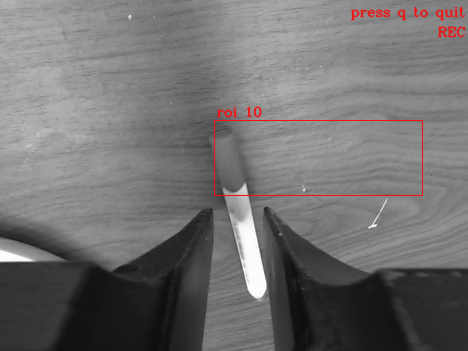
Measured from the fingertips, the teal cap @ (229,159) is 2.9 cm away.
